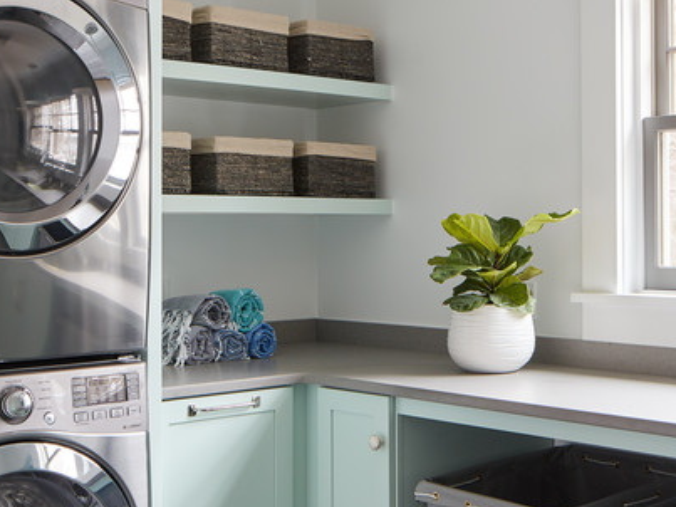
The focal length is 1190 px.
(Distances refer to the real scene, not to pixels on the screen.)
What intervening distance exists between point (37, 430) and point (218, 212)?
3.76 feet

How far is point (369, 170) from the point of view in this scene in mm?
3999

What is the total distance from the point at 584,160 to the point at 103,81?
4.48 ft

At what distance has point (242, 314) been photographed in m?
3.76

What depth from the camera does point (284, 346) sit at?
13.6ft

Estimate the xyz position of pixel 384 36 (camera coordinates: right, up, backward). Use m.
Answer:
(0.16, 0.73, -4.07)

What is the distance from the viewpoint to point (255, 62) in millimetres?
3707

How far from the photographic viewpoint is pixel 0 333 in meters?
2.62

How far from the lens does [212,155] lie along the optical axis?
3591 mm

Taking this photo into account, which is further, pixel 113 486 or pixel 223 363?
pixel 223 363

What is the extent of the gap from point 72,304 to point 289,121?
5.31 feet

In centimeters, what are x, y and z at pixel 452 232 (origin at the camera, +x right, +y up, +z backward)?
(31, 6, -323)

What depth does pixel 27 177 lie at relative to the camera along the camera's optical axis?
266 centimetres

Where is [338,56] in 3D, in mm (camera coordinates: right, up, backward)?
(6, 633, -3915)

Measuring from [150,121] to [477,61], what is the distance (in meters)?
1.26

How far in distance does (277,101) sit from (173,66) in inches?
28.0

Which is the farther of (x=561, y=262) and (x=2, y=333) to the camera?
(x=561, y=262)

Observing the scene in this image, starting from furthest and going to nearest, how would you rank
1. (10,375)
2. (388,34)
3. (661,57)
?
(388,34) → (661,57) → (10,375)

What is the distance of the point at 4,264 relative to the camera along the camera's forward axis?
8.57 ft

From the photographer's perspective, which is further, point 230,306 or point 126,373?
point 230,306

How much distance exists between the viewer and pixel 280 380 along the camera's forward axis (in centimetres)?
325

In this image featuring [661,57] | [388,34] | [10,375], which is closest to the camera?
[10,375]

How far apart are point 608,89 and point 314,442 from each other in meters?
1.27
